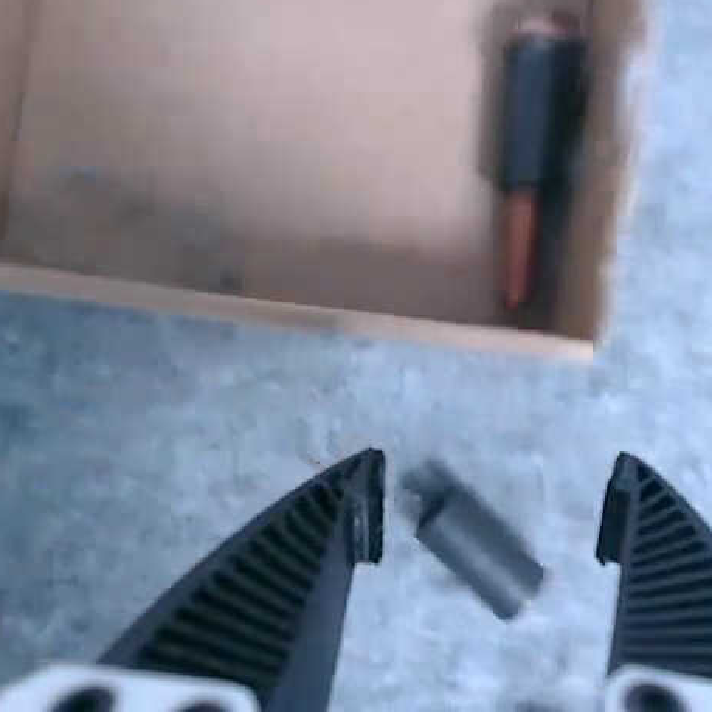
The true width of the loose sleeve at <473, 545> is 2 centimeters.
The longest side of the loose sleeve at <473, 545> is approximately 5 centimeters.
